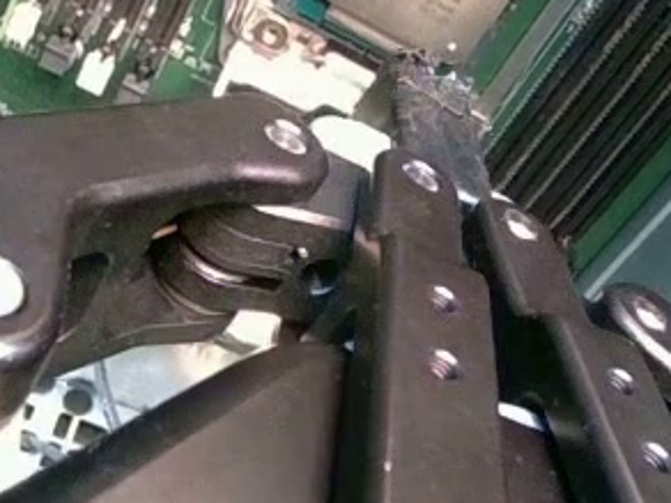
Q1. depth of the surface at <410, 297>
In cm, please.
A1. 9.2 cm

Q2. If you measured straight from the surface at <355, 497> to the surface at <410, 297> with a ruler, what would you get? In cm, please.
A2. 2.7 cm

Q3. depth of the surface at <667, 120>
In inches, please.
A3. 9.2 in

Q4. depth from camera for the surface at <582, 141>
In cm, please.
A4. 24.2 cm

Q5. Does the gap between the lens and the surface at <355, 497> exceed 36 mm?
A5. Yes

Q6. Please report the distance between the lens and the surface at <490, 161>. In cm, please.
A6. 24.5 cm

